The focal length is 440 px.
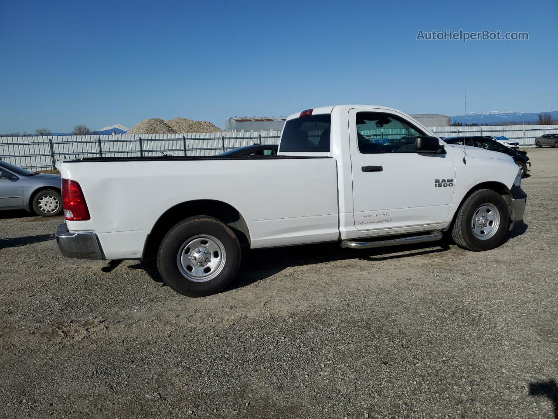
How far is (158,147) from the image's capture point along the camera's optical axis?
28.6m

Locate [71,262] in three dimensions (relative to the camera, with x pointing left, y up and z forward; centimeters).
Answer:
(286, -74, 602)

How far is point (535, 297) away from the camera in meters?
4.37

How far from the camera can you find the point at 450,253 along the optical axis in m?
6.04

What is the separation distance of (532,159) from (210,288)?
27.4 metres

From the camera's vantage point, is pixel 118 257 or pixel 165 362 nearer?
pixel 165 362

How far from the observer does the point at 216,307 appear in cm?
438

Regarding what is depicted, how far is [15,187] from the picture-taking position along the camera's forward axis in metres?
9.68

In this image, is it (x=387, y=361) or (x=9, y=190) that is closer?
(x=387, y=361)

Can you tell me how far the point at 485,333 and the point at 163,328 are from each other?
2767mm

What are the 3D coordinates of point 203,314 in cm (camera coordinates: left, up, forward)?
(73, -101, 420)

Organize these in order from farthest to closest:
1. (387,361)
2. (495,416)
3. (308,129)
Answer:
(308,129) → (387,361) → (495,416)

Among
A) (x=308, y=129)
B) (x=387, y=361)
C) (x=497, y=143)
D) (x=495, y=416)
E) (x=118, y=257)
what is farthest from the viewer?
(x=497, y=143)

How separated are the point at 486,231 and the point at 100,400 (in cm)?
523

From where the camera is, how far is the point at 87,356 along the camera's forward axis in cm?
345

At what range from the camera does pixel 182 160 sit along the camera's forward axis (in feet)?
14.6

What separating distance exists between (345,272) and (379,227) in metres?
0.68

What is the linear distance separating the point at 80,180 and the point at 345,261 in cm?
340

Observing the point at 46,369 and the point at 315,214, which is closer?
the point at 46,369

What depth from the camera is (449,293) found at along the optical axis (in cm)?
453

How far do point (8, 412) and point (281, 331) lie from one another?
79.7 inches

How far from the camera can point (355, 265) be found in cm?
565

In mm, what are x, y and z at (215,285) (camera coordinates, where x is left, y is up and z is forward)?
(673, -807, 4629)
